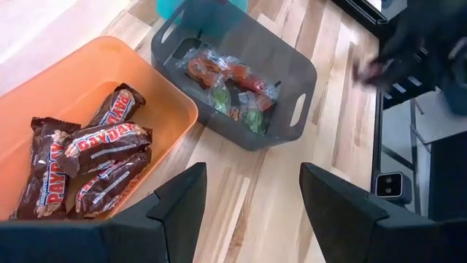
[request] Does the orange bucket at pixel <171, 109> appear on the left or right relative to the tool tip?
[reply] left
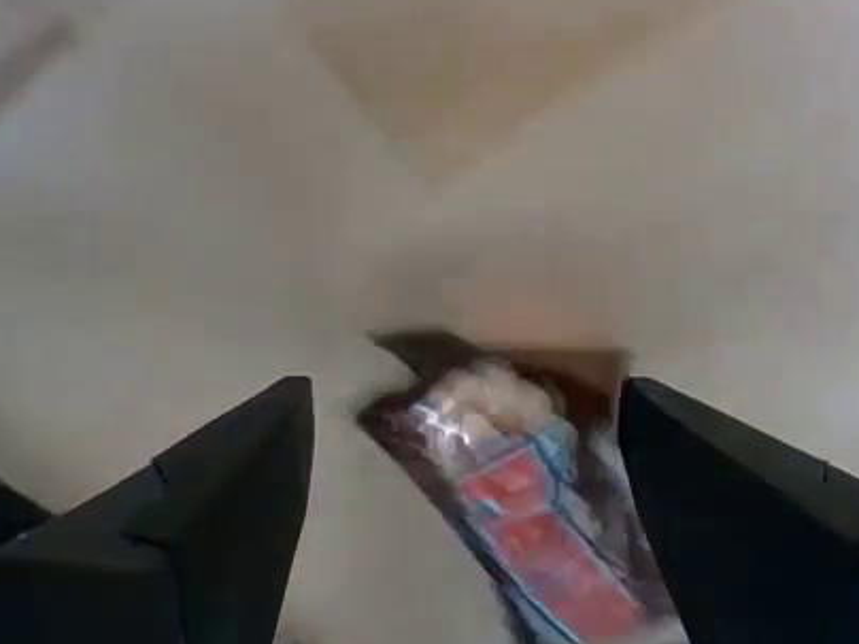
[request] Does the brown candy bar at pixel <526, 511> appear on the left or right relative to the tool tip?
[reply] right
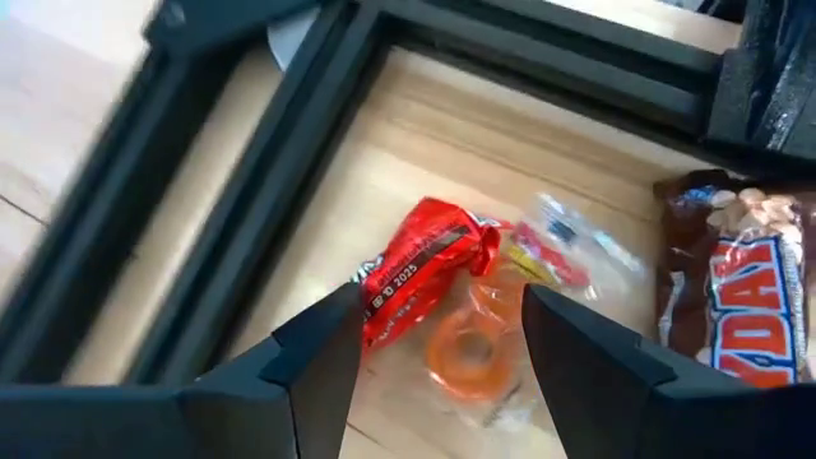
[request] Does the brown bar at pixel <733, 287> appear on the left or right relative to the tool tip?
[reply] right
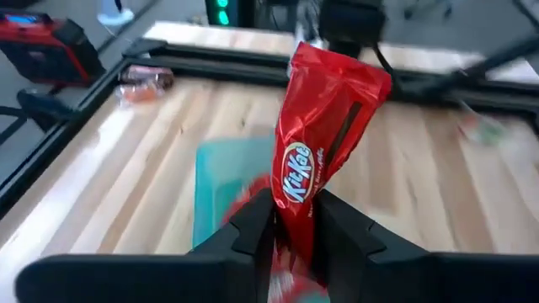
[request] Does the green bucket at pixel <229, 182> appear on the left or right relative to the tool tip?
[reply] left
